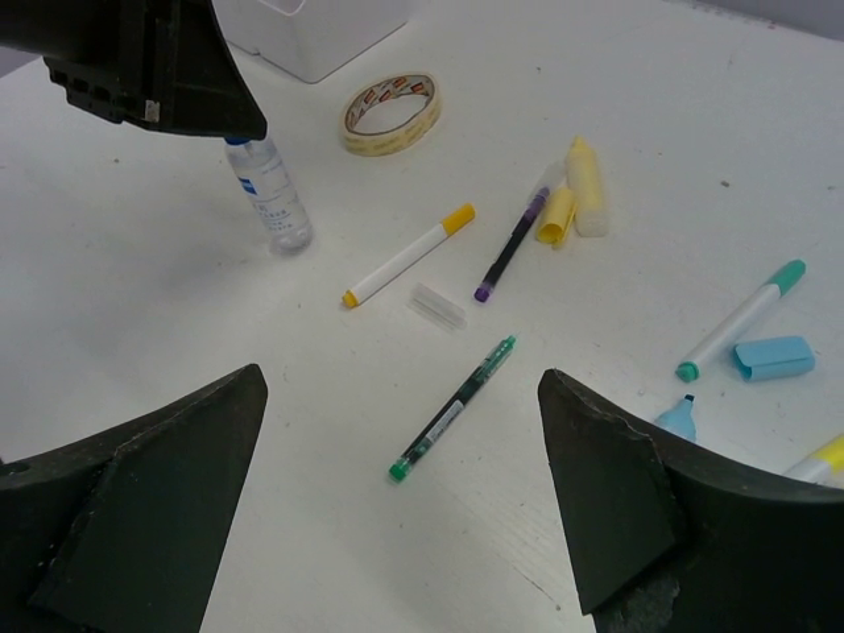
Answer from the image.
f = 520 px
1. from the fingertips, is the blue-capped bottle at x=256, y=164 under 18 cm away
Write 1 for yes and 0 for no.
0
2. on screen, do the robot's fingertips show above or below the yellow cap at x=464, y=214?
below
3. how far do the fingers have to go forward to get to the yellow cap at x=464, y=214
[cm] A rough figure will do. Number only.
23
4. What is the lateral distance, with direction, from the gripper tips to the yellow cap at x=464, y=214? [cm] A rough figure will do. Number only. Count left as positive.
-4
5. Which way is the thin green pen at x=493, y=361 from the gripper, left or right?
right
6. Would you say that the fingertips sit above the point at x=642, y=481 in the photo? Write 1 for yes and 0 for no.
1
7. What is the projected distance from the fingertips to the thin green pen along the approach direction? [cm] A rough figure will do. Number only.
11
